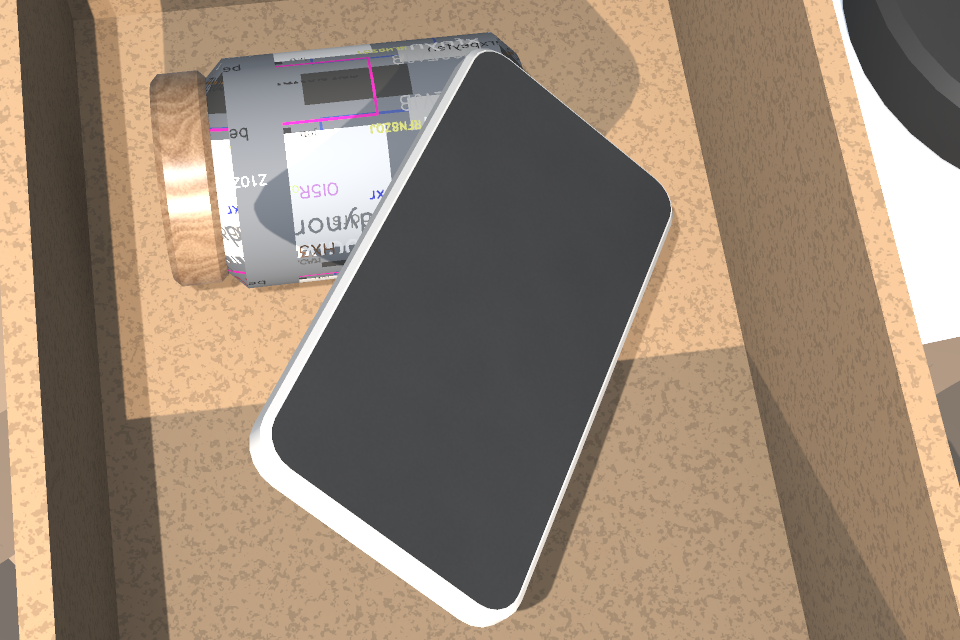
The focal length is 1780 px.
[request] How far away from the viewer does pixel <721, 559> sit? (Unit: cm) A rough figure will do. Reply in plain English.
[reply] Pixel <721, 559> sits about 50 cm away.
[request] how far away is pixel <721, 559> from pixel <684, 443>
(Unit: cm) A rough figure will do. Reply in plain English.
[reply] Somewhere around 3 cm.
[request] nearer the camera? the phone seen at <468, 342> or pixel <123, 478>
Reply in plain English.
[reply] Looks like the phone seen at <468, 342>.
[request] Give me the range from the camera to the jar seen at <290, 153>. (Unit: cm) A rough figure will do. Reply in plain English.
[reply] It's 47 cm away.
[request] Depth estimate for pixel <513, 19>, please. (Unit: cm) A rough figure will do. Reply in plain English.
[reply] Roughly 56 cm.
[request] Pixel <607, 504> farther than pixel <500, 481> by? (Unit: cm) A rough figure will do. Reply in plain English.
[reply] Approximately 9 cm.
